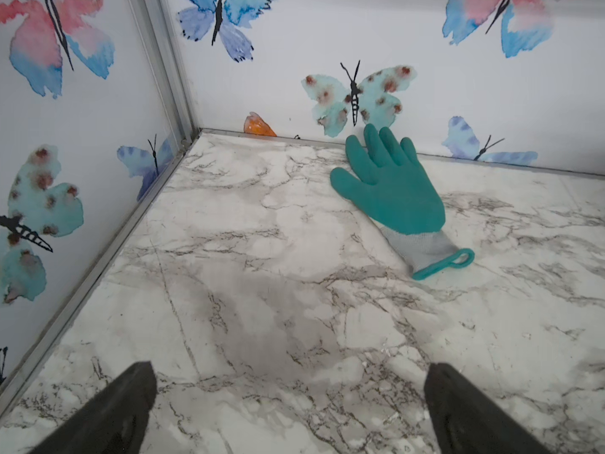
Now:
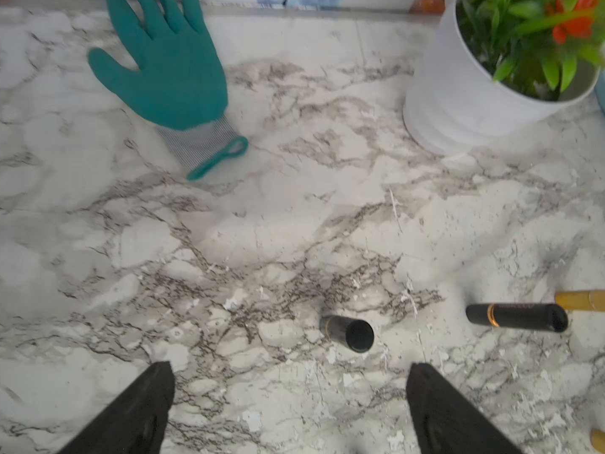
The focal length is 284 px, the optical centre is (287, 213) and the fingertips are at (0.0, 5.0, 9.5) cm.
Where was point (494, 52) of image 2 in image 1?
out of view
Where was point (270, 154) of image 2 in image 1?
[492, 273]
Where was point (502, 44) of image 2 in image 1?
out of view
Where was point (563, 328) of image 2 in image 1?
out of view
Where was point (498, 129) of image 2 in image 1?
out of view
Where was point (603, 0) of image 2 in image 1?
out of view
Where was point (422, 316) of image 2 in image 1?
out of view
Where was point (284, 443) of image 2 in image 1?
out of view
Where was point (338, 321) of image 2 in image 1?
out of view
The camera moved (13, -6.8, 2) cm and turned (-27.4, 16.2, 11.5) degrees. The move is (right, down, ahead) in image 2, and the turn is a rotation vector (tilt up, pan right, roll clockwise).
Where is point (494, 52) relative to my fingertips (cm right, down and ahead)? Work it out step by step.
Same point in image 1: out of view, so can't triangulate
Depth by eye ≈ 20.3 cm
Right of the camera ≈ 14.8 cm
Down from the camera ≈ -10.8 cm
Offset = (right, down, depth) - fingertips = (14.8, -10.8, 20.3) - (0.0, 5.0, 9.5) = (14.8, -15.8, 10.8) cm
Between the fingers? no
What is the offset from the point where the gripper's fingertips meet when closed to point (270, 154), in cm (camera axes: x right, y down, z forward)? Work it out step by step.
Same point in image 1: (492, 273)
Lens distortion: small
Corrected for the turn = (492, 273) rotated by (27.4, -16.2, -11.5) degrees = (387, 105)
Disparity in x = 387 - 270 = 117 px
Pixels from centre = 387 - 287 = 100 px
Depth = (focal length * move right - pixels from centre * move ahead) / disparity = (284 * 13 - 100 * 2) / 117 = (3692 - 200) / 117 = 3492 / 117 = 29.8 cm
Right of the camera ≈ -1.8 cm
Down from the camera ≈ -5.8 cm
Offset = (right, down, depth) - fingertips = (-1.8, -5.8, 29.8) - (0.0, 5.0, 9.5) = (-1.8, -10.8, 20.3) cm
Between the fingers? no
